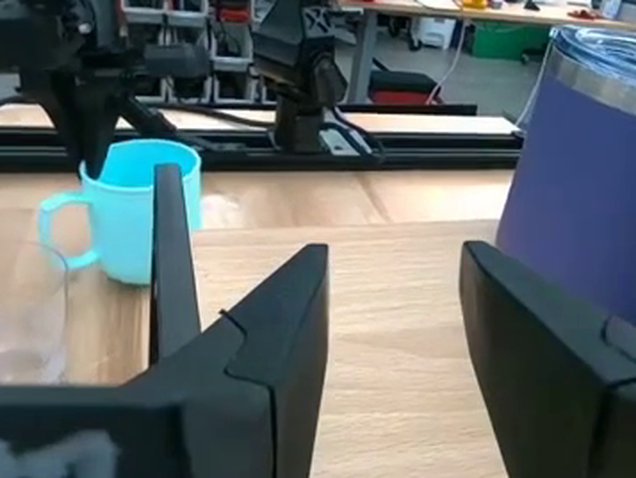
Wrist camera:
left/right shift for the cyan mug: 6.7 in left
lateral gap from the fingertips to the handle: 8.4 in left
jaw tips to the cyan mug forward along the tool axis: 11.2 in
